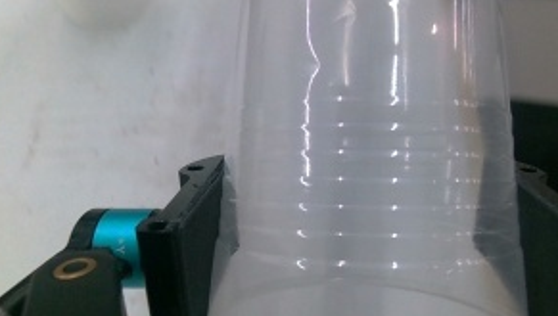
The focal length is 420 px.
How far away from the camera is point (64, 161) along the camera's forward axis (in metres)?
0.261

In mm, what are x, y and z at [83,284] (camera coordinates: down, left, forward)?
(20, 30, 67)

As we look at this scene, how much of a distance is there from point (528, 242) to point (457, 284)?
0.018 m

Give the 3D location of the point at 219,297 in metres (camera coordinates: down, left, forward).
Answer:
(0.030, 0.013, 0.091)

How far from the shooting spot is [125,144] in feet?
0.859

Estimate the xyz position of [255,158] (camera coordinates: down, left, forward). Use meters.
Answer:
(0.000, 0.005, 0.093)

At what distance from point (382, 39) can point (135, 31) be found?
0.261 meters

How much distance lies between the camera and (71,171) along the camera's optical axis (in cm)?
25.7

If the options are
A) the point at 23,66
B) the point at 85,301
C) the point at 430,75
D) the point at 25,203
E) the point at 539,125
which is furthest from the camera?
the point at 539,125

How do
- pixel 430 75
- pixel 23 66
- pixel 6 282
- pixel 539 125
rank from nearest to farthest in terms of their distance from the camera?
pixel 430 75
pixel 6 282
pixel 23 66
pixel 539 125

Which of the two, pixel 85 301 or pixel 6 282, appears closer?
pixel 85 301

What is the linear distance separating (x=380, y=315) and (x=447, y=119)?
0.042 metres

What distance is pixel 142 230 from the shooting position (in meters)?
0.077

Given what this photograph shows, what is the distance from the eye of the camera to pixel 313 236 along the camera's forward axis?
8.4 centimetres

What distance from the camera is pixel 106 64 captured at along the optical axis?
0.296 metres

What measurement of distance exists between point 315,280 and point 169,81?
22.7cm

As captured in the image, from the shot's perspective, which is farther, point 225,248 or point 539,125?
point 539,125

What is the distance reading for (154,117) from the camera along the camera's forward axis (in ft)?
0.883

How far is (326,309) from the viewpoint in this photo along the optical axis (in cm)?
8.1

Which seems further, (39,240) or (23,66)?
(23,66)

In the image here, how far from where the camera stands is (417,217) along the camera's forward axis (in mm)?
81

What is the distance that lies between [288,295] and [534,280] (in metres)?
0.050

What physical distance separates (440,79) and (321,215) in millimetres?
37
